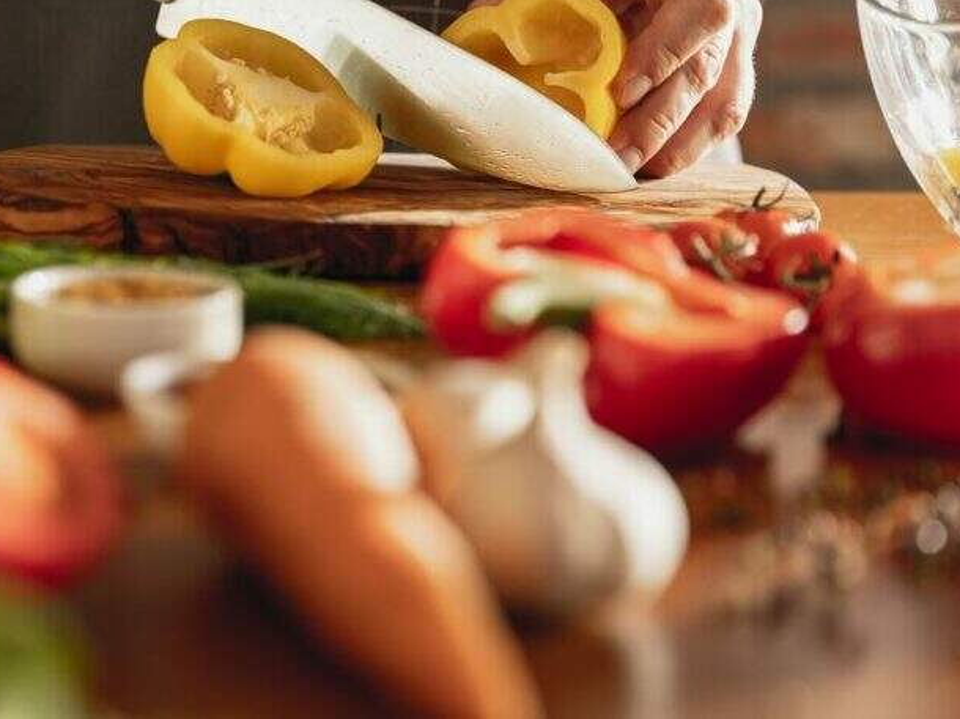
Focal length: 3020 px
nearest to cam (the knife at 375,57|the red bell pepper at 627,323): The red bell pepper
